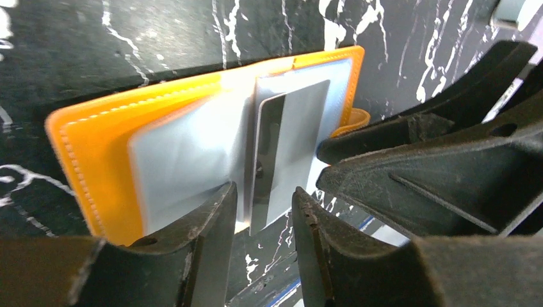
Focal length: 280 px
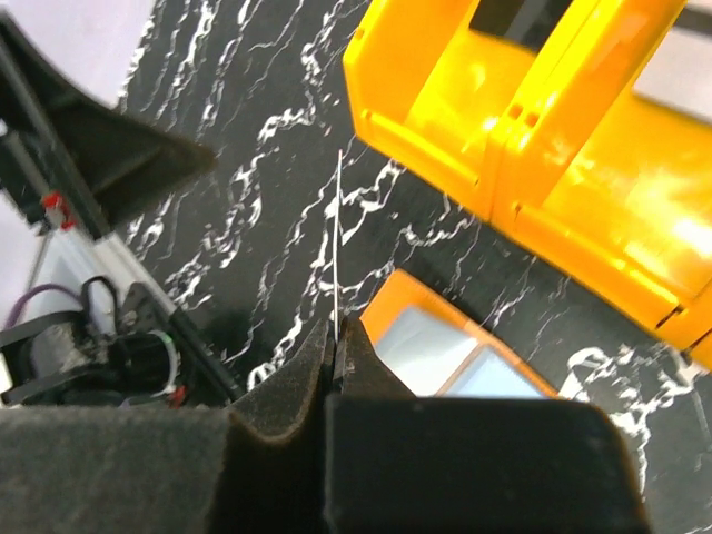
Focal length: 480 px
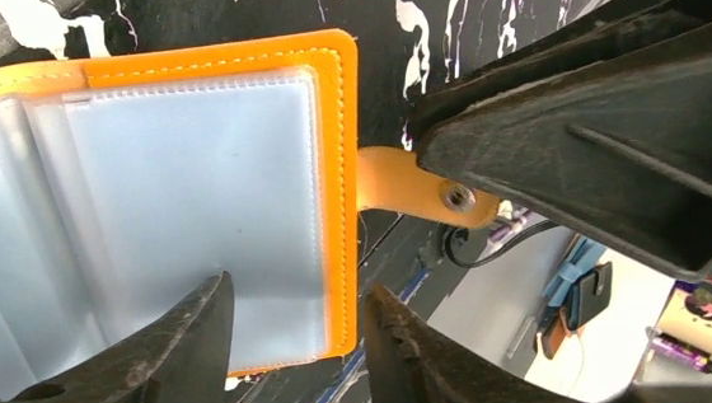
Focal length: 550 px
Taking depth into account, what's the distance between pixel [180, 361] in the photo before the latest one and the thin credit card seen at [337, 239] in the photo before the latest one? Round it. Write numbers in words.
twenty-two centimetres
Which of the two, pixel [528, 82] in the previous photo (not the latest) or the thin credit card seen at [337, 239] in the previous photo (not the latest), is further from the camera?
the thin credit card seen at [337, 239] in the previous photo (not the latest)
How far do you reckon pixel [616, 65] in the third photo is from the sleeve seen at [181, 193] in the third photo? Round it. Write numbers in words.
ten centimetres
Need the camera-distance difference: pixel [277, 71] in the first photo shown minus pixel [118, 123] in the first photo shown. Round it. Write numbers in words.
four centimetres
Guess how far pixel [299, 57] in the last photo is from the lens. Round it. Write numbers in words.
twelve centimetres
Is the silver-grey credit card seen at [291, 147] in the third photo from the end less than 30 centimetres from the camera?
yes
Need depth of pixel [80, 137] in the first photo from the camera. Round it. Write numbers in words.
nine centimetres
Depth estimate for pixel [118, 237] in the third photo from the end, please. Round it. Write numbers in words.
eleven centimetres
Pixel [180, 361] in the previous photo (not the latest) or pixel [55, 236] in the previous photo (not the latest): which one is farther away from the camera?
pixel [55, 236] in the previous photo (not the latest)
